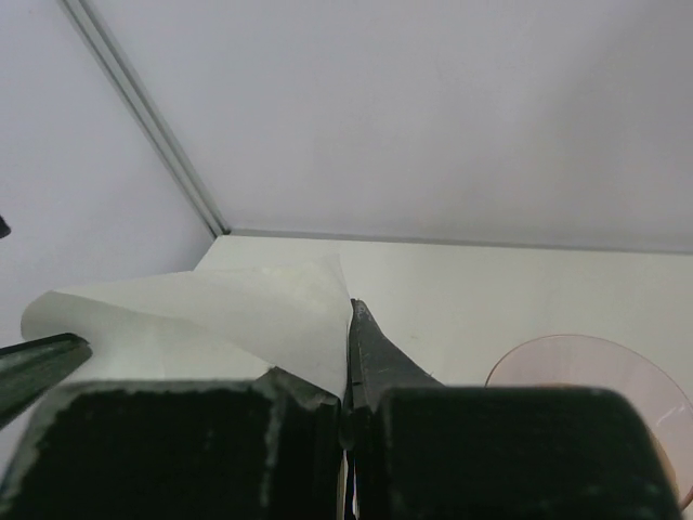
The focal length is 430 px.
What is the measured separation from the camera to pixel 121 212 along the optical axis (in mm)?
697

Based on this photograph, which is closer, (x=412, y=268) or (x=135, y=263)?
(x=412, y=268)

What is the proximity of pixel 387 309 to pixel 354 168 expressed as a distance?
22.2cm

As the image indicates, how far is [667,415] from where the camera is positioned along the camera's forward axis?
239 millimetres

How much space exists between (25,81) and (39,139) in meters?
0.074

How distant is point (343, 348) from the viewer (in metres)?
0.100

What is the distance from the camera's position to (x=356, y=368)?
0.088 m

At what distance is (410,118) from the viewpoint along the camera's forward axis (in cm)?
56.1

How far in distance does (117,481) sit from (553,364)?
313 mm

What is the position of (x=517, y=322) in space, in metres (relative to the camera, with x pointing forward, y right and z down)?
(0.538, 0.211, 0.076)

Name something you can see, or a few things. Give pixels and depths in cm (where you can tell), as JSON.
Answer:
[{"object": "dripper", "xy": [579, 374], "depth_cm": 28.9}, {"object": "coffee filter", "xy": [206, 309]}]

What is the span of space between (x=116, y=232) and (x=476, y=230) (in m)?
0.584

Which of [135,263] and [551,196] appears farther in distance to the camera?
[135,263]

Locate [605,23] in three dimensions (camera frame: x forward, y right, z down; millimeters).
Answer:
(414, 252, -236)

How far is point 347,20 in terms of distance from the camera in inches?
19.49

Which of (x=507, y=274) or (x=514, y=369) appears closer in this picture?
(x=514, y=369)

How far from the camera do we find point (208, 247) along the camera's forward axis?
0.875 m

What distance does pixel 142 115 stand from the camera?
70.1cm
